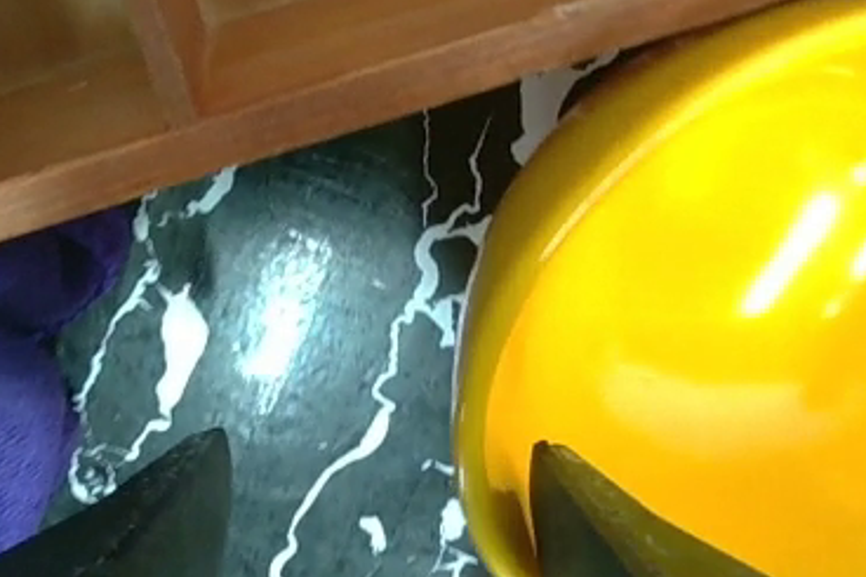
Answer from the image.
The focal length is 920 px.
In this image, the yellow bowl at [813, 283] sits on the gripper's right.
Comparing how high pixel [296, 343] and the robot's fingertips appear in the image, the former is higher.
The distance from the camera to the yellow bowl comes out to 0.157 m.
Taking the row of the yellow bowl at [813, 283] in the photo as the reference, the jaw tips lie below it.
